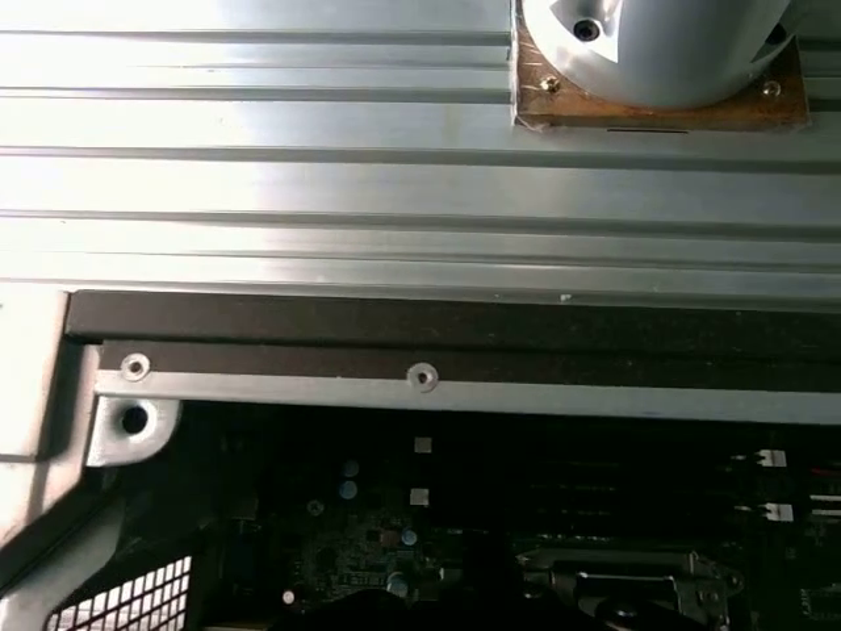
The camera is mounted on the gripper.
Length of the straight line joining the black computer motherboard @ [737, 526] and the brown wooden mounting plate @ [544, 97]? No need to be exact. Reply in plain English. A string stretched from the black computer motherboard @ [737, 526] to the brown wooden mounting plate @ [544, 97] would measure 9 inches.
